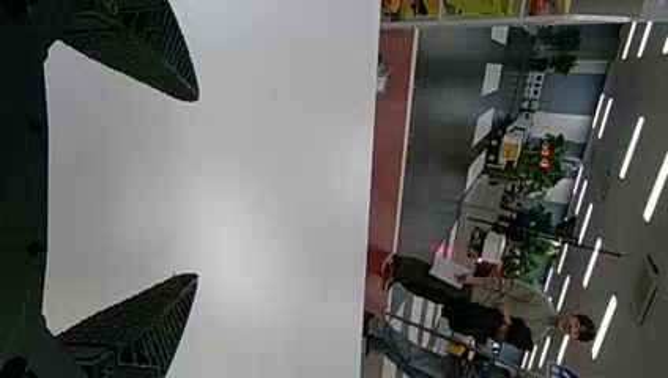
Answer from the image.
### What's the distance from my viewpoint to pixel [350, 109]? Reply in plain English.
The camera is 0.51 meters from pixel [350, 109].

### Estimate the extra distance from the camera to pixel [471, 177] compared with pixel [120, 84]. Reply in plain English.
5.99 meters, approximately.

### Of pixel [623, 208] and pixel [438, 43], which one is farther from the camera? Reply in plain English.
The farther one is pixel [623, 208].

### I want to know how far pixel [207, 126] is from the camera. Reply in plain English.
The depth is 0.30 meters.

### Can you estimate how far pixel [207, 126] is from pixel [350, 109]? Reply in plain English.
I get 0.26 meters.

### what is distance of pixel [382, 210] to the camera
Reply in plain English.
I'd estimate 3.08 meters.

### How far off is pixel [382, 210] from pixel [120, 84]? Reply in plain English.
Estimated: 2.91 meters.

